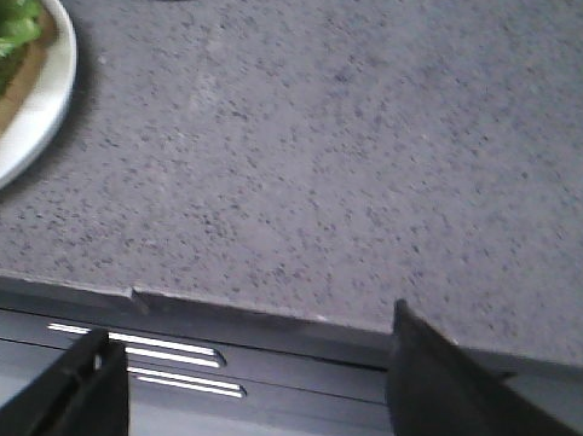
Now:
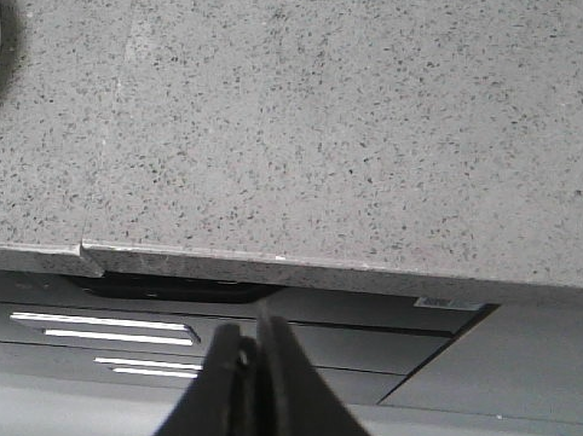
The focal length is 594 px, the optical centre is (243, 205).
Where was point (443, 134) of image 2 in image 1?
[492, 209]
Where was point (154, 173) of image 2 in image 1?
[207, 224]
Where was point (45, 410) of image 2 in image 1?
hidden
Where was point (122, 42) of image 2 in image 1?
[187, 93]
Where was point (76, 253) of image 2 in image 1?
[128, 295]
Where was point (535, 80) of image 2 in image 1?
out of view
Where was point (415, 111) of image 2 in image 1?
[466, 184]
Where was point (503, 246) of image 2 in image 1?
[546, 330]
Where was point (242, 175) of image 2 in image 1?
[291, 233]
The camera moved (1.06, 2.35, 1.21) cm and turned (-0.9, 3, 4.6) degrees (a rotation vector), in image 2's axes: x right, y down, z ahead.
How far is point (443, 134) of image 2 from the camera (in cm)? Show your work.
Match in image 1: (492, 209)
Lens distortion: small
Corrected for the turn = (492, 209) rotated by (0.9, -3, -4.6) degrees = (455, 181)
Shift in y = 181 - 134 = 47 px
Pixels from centre = 181 - 205 = -24 px
Depth = (focal length * move down - pixels from centre * move ahead) / shift = (594 * 2.35 - (-24) * 1.21) / 47 = (1395.9 - (-29.04)) / 47 = 1424.94 / 47 = 30.3 cm
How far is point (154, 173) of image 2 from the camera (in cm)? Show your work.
Match in image 1: (207, 224)
Lens distortion: small
Corrected for the turn = (207, 224) rotated by (0.9, -3, -4.6) degrees = (177, 219)
Shift in y = 219 - 173 = 46 px
Pixels from centre = 219 - 205 = 14 px
Depth = (focal length * move down - pixels from centre * move ahead) / shift = (594 * 2.35 - 14 * 1.21) / 46 = (1395.9 - 16.94) / 46 = 1378.96 / 46 = 30.0 cm
